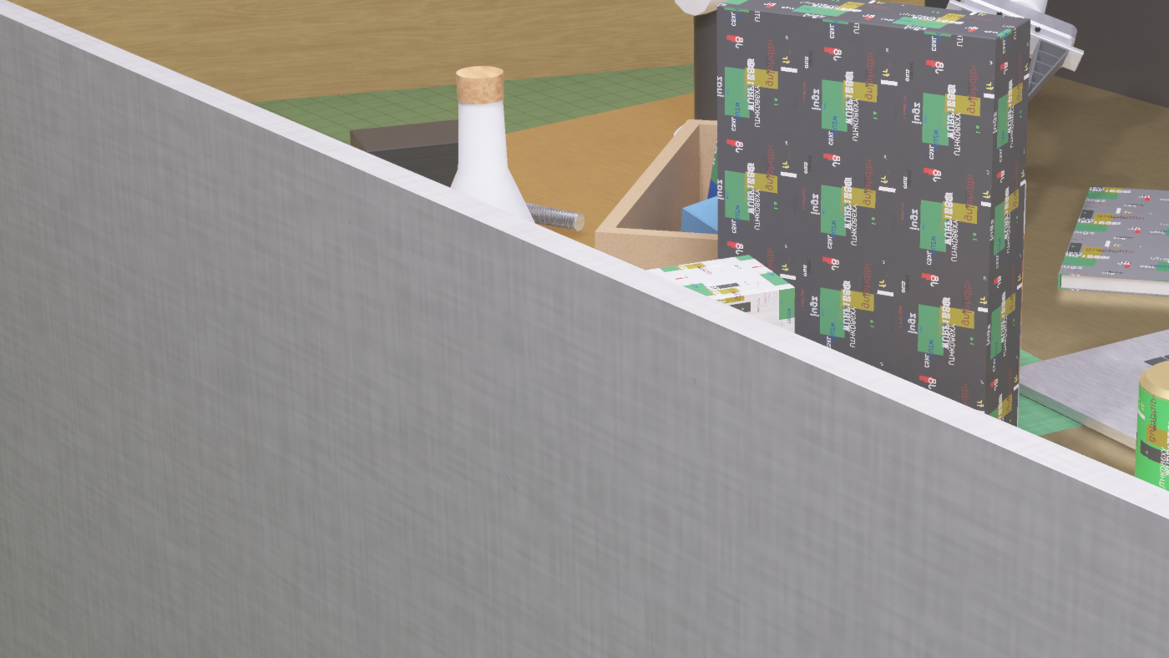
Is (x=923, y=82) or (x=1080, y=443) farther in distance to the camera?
(x=1080, y=443)

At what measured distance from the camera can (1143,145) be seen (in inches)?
106.79

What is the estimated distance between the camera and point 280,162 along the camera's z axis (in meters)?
1.671

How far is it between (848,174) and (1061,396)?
0.278 metres

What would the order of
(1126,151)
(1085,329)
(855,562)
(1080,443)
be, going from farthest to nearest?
(1126,151)
(1085,329)
(1080,443)
(855,562)

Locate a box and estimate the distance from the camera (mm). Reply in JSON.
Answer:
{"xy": [883, 180], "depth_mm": 1918}

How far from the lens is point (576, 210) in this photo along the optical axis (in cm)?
256.1

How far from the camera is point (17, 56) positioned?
1.939 meters

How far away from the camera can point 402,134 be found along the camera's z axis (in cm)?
246.5

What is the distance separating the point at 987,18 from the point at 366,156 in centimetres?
48.2

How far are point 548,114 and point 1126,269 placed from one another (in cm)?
316.3

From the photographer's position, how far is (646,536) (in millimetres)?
1444

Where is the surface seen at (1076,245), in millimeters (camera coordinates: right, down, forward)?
(406, -69, 2404)

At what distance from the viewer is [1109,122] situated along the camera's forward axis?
109.73 inches

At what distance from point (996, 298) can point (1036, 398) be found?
0.211 meters

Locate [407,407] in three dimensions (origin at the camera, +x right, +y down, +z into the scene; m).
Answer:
(-0.098, 0.043, 1.612)

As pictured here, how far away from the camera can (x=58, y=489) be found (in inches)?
80.54

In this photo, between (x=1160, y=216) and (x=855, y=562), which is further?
(x=1160, y=216)
